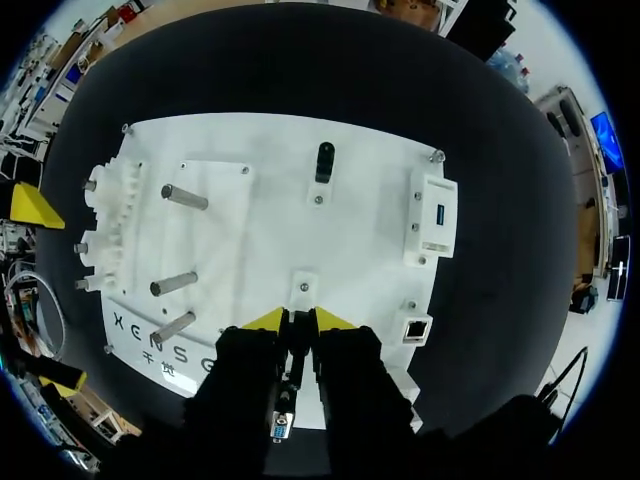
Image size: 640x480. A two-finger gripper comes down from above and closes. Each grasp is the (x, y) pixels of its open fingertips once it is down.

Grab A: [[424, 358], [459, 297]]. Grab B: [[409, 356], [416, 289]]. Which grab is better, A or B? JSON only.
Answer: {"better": "B", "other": "misses"}

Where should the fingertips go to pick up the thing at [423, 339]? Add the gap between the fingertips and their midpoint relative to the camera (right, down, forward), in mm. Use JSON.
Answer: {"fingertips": [[378, 325], [432, 324]], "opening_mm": 45, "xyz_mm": [68, 63, 126]}

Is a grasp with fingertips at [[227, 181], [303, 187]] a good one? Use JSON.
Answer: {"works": false, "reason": "misses"}

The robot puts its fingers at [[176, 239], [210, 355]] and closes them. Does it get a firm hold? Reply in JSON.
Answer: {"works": true}

